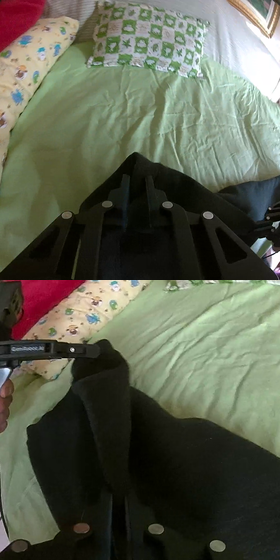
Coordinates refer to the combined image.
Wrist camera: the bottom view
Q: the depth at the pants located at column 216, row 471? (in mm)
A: 121 mm
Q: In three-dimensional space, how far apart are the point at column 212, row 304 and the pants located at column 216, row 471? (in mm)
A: 296 mm
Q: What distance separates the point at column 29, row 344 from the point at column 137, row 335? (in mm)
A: 233 mm
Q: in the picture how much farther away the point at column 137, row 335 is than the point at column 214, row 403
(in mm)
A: 168 mm
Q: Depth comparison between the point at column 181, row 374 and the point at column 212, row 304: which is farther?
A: the point at column 212, row 304
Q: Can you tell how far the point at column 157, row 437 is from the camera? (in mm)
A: 153 mm
